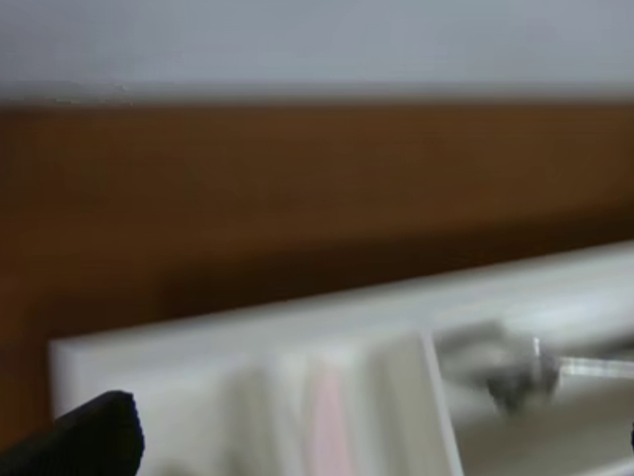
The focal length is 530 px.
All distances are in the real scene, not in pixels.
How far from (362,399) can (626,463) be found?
14.9 centimetres

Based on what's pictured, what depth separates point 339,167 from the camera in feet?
1.134

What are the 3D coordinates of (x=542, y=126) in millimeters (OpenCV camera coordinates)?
(166, -82, 365)

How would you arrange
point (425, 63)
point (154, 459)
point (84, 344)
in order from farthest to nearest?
point (425, 63) → point (154, 459) → point (84, 344)

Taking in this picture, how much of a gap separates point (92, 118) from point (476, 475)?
309 millimetres

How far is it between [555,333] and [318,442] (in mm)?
161

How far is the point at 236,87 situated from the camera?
35.7 cm

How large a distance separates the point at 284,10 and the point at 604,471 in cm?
30.2

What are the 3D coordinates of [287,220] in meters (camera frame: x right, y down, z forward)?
(-0.017, -0.011, 0.333)

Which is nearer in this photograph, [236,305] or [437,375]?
[437,375]

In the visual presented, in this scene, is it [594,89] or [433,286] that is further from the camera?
[594,89]

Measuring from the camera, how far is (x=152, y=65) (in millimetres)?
332

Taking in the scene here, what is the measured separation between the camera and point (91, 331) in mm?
309

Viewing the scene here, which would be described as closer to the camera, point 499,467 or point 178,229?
point 499,467

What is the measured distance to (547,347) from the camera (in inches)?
12.37

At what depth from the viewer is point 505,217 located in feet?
1.127

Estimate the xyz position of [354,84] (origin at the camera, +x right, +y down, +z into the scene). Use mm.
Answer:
(27, -106, 362)

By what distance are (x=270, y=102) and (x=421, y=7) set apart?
117 mm

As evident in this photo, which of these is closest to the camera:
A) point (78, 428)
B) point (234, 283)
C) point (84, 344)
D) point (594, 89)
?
point (78, 428)

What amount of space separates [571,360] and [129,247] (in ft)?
0.906

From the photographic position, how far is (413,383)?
27.4 centimetres

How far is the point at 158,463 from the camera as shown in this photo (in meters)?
0.291

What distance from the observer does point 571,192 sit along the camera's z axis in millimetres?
352
